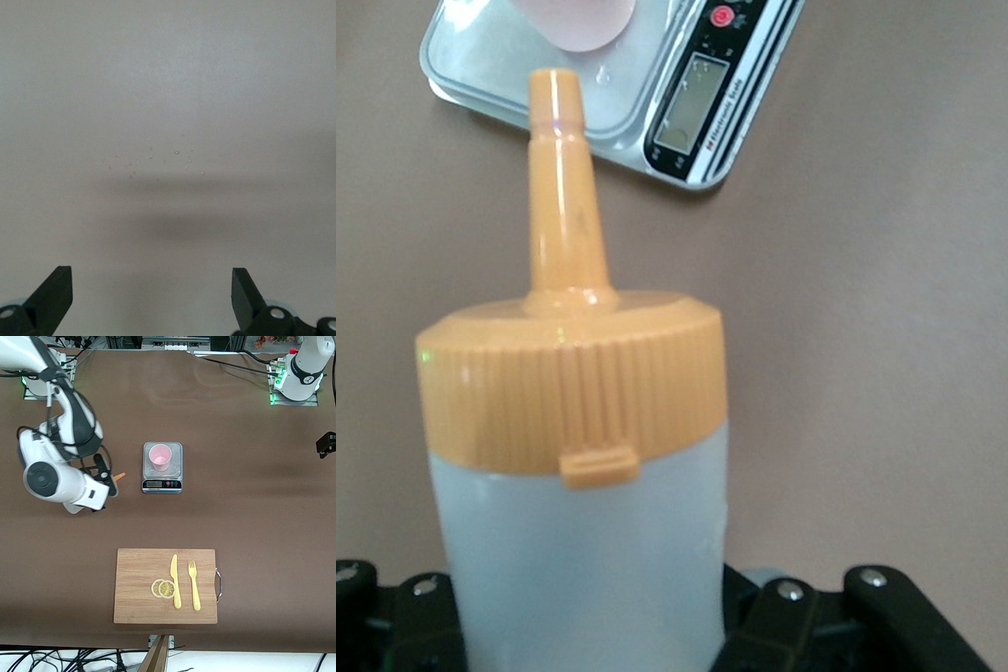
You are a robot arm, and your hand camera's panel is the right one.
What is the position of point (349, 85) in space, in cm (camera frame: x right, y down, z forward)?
(-22.6, -17.5, 37.1)

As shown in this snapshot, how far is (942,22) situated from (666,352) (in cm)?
23.2

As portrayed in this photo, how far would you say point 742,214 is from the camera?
0.305 metres

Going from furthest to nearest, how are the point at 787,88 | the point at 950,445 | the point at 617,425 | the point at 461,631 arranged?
the point at 787,88 → the point at 950,445 → the point at 461,631 → the point at 617,425

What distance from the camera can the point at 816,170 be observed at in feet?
0.979

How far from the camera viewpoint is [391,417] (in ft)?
1.122

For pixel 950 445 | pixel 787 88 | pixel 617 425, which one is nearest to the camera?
pixel 617 425

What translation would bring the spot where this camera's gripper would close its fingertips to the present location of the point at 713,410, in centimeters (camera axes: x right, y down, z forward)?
(3.6, -2.2, 11.8)

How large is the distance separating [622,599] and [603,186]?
27.9 centimetres

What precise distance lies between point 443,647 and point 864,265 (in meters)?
0.260

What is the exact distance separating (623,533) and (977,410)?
0.253m

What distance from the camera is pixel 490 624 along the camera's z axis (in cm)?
9.0

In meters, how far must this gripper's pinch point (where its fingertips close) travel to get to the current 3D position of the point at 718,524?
0.132

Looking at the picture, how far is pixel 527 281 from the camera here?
0.330m

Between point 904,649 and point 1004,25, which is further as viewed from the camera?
point 1004,25

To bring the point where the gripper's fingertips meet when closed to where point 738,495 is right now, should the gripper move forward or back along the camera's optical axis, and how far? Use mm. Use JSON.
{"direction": "forward", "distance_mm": 129}

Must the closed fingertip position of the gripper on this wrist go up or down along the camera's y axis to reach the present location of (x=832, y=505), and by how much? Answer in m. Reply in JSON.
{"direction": "down", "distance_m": 0.028}

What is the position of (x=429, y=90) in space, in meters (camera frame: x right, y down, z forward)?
(-0.163, -0.165, 0.357)

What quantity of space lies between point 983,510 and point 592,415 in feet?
0.876

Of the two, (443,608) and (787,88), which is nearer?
(443,608)

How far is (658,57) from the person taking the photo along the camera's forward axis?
0.288 m

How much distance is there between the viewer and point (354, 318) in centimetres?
35.4

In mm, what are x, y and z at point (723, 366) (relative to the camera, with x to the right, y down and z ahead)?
(27, 16, 284)

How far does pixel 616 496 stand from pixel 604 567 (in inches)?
0.43

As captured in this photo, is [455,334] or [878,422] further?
[878,422]

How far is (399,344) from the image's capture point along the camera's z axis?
34.5 cm

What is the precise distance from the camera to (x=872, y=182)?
0.292 meters
